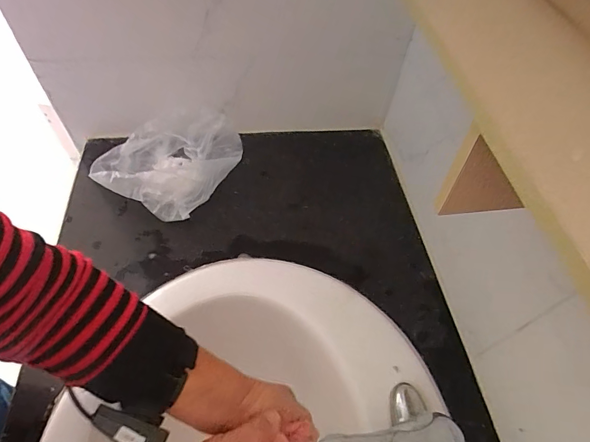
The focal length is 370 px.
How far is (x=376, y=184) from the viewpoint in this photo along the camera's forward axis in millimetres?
635

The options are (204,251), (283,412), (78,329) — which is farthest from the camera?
(204,251)

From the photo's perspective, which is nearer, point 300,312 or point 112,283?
point 112,283

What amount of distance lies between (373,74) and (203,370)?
536mm

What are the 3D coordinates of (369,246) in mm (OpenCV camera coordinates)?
(113, 38, 564)

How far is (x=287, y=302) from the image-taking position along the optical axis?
49.0 centimetres

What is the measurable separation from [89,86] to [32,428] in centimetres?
48.4

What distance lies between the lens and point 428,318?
0.501 metres

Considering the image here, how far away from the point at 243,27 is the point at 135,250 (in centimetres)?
38.6

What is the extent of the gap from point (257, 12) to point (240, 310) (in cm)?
42.5

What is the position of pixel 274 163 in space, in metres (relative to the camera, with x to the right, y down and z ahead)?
(-0.036, -0.102, 0.663)

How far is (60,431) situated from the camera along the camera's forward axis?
0.405 metres

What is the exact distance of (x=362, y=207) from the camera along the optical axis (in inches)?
23.78

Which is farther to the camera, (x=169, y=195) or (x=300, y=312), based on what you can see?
(x=169, y=195)

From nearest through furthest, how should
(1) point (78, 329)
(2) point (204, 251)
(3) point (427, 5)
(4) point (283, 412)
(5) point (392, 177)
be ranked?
(1) point (78, 329) → (4) point (283, 412) → (3) point (427, 5) → (2) point (204, 251) → (5) point (392, 177)

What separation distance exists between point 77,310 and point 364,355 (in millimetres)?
318

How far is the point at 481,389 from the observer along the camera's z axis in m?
0.441

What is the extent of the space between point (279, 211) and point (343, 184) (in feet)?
0.413

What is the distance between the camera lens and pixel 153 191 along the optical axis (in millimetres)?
547

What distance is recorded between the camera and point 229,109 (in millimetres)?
650

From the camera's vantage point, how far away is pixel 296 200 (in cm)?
60.5

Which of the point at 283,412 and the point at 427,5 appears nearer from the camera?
the point at 283,412

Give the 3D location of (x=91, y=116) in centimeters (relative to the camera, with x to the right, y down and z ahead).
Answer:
(-34.1, -17.5, 62.6)
